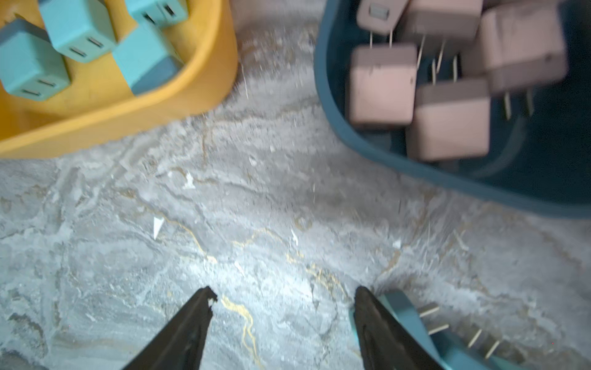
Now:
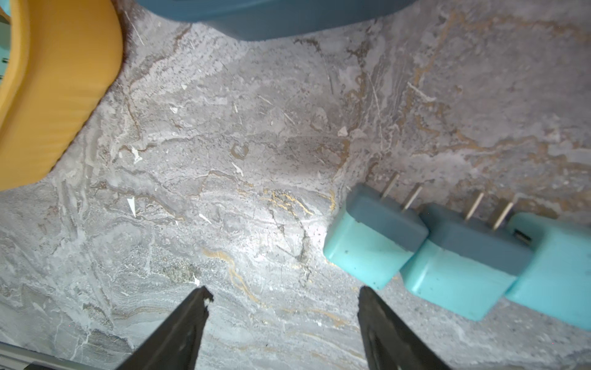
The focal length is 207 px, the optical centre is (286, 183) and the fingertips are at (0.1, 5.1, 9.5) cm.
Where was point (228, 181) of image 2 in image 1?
[280, 244]
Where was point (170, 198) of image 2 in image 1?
[209, 236]
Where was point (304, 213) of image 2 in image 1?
[343, 298]
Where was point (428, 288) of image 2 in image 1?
out of view
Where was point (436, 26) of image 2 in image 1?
[481, 203]
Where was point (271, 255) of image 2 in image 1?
[296, 326]
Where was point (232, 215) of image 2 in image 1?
[271, 276]
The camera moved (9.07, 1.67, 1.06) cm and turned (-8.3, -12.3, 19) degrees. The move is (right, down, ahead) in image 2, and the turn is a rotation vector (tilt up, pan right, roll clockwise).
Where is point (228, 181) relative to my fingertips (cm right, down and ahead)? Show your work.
Same point in image 1: (280, 244)
Lens distortion: small
With the camera's turn undone = (280, 244) rotated by (8.3, 12.3, -19) degrees = (339, 205)
Disparity in x = 339 - 228 = 111 px
Pixels from centre = 339 - 286 = 53 px
Depth = (focal length · move right - pixels from centre · move ahead) / disparity = (207 · 9.07 - 53 · 1.06) / 111 = (1877.49 - 56.18) / 111 = 1821.31 / 111 = 16.4 cm
Right of the camera = (x - centre x) · depth / focal length = (228 - 286) · 16.4 / 207 = -4.6 cm
Down from the camera = (y - centre y) · depth / focal length = (181 - 183) · 16.4 / 207 = -0.2 cm
Offset = (right, down, depth) - fingertips = (-4.6, -0.2, 16.4) - (0.1, 5.1, 9.5) = (-4.7, -5.3, 6.9) cm
Is that point where the fingertips would close? no
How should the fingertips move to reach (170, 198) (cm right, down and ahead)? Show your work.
Same point in image 1: (209, 236)
Lens distortion: small
With the camera's turn undone = (209, 236) rotated by (8.3, 12.3, -19) degrees = (272, 217)
Disparity in x = 272 - 170 = 102 px
Pixels from centre = 272 - 286 = -14 px
Depth = (focal length · move right - pixels from centre · move ahead) / disparity = (207 · 9.07 - (-14) · 1.06) / 102 = (1877.49 - (-14.84)) / 102 = 1892.33 / 102 = 18.6 cm
Right of the camera = (x - centre x) · depth / focal length = (170 - 286) · 18.6 / 207 = -10.4 cm
Down from the camera = (y - centre y) · depth / focal length = (198 - 183) · 18.6 / 207 = 1.3 cm
Offset = (right, down, depth) - fingertips = (-10.4, 1.3, 18.6) - (0.1, 5.1, 9.5) = (-10.5, -3.8, 9.1) cm
Is that point where the fingertips would close? no
